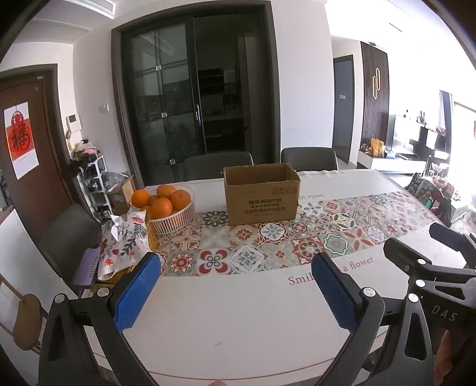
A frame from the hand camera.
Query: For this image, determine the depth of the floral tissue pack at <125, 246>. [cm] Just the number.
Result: 33.9
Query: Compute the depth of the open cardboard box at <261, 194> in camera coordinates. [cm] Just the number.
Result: 54.6
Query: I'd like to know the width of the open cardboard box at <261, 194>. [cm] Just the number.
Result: 23.0
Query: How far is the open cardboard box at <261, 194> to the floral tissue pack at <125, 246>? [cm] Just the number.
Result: 39.8
